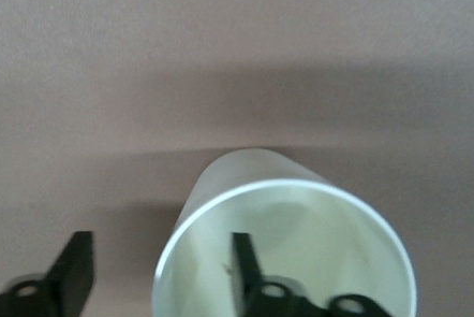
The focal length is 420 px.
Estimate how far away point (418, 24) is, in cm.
18.9
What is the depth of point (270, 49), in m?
0.192
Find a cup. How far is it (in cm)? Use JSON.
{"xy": [317, 235], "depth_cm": 19.1}
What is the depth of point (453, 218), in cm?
20.2
